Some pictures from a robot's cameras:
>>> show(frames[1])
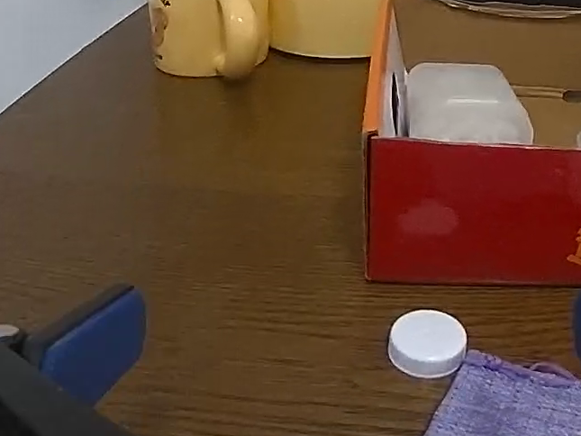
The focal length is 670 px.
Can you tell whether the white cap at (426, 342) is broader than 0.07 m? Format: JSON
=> {"value": false}
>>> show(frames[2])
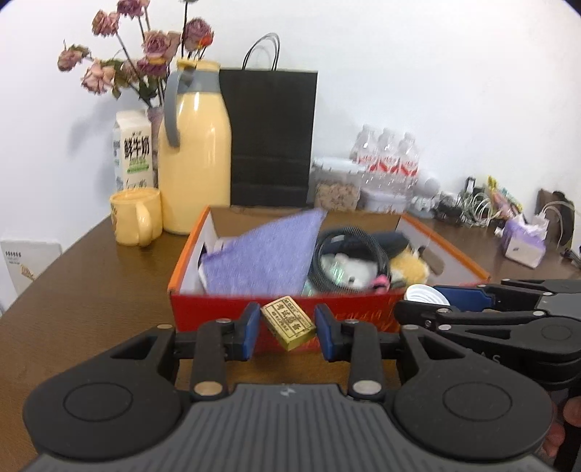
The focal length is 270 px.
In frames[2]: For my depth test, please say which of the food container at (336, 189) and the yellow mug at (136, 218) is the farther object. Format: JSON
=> {"value": "food container"}
